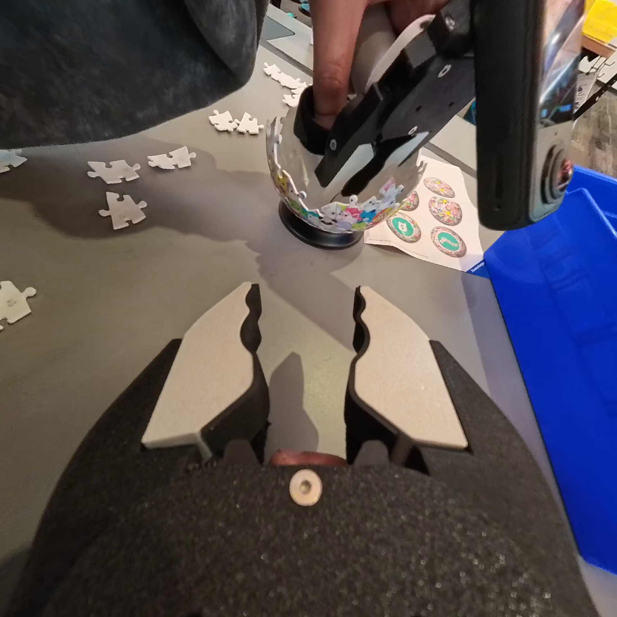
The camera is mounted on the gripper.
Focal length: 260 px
Depth of the surface at x=513, y=267 from the viewer in inches? Digits only. 10.0
distance camera the surface at x=22, y=331
[inches] Digits only. 6.2
What's the depth of the surface at x=232, y=240 in this frame in inches? Digits only. 8.9
Need to know if the surface at x=164, y=70 is further from the camera than the surface at x=84, y=187. Return a boolean. false
distance camera the surface at x=24, y=300
[inches] Digits only. 6.5
